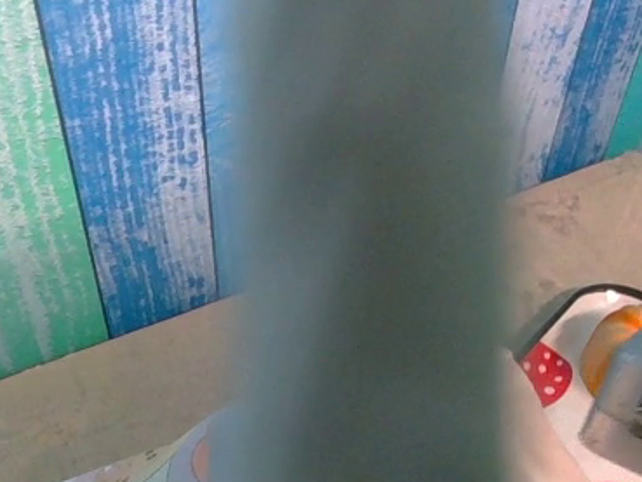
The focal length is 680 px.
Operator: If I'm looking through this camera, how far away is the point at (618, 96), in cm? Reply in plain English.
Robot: The camera is separated from the point at (618, 96) by 73.3cm.
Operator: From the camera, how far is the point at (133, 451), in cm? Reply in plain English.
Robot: Measured from the camera, the point at (133, 451) is 42.4cm away.
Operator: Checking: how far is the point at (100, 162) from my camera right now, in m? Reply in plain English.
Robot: The camera sees the point at (100, 162) at a depth of 0.452m.
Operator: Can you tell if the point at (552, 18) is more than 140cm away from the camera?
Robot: no
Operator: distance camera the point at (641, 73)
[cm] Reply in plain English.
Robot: From where the picture was taken, the point at (641, 73) is about 73.3cm away.
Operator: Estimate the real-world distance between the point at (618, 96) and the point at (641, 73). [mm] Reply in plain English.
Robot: A string stretched from the point at (618, 96) to the point at (641, 73) would measure 32mm.
